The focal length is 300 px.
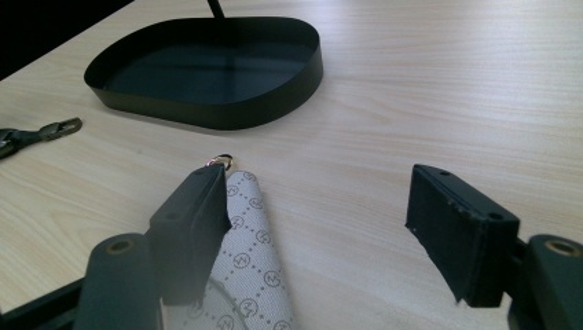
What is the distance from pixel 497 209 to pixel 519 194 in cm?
13.7

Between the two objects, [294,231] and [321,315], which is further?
[294,231]

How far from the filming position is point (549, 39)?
0.259 metres

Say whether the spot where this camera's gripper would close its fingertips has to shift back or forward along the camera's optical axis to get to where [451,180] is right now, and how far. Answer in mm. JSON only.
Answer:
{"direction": "back", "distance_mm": 28}

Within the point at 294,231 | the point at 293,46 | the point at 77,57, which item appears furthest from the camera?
the point at 77,57

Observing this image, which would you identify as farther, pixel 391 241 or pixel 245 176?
pixel 245 176

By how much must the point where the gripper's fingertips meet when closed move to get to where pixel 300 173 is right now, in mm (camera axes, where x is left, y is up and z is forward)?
(2, 0, 106)

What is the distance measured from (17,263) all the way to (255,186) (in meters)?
0.188

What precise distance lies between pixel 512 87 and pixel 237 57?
274mm

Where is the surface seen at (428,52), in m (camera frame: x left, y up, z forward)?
(-0.131, 0.107, 0.284)

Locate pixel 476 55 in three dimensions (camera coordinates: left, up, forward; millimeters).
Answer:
(-166, 98, 266)

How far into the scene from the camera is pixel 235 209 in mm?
176

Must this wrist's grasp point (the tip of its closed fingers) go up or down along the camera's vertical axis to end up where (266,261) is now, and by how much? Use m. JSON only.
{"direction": "down", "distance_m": 0.043}

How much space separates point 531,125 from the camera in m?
0.203

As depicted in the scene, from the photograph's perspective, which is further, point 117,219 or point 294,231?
point 117,219

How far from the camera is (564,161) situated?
0.181 m

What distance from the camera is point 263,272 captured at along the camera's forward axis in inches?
5.84

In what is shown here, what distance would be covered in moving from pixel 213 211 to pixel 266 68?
0.260m

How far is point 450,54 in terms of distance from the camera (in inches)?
10.84

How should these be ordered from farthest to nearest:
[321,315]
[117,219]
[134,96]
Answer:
[134,96], [117,219], [321,315]

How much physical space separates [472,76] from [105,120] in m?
0.365

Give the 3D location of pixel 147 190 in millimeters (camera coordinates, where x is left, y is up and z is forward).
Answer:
(115, -21, 240)

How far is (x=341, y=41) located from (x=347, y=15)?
0.065 m

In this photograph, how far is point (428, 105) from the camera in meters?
0.238

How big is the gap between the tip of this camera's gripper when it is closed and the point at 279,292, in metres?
0.065

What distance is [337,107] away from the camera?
259 mm

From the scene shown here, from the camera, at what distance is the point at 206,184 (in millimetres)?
88
